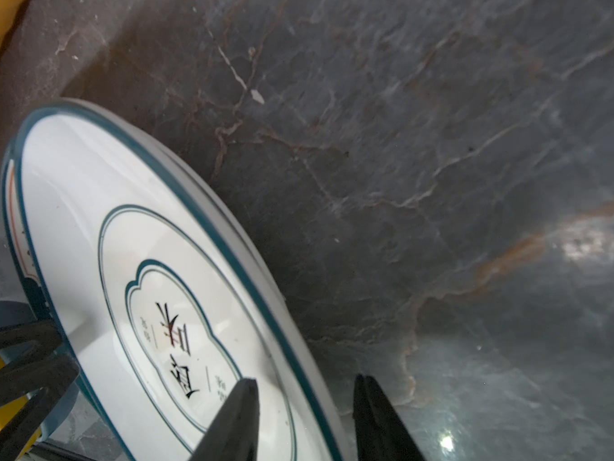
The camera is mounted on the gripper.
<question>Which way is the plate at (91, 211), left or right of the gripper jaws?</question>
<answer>Left</answer>
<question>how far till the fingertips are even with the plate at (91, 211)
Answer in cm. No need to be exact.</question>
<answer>7 centimeters</answer>
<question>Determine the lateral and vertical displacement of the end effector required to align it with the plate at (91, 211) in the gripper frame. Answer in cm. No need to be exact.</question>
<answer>10 centimeters left / 3 centimeters up</answer>
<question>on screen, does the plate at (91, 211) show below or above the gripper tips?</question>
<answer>Above</answer>
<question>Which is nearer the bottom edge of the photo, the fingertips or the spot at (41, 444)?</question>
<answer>The spot at (41, 444)</answer>
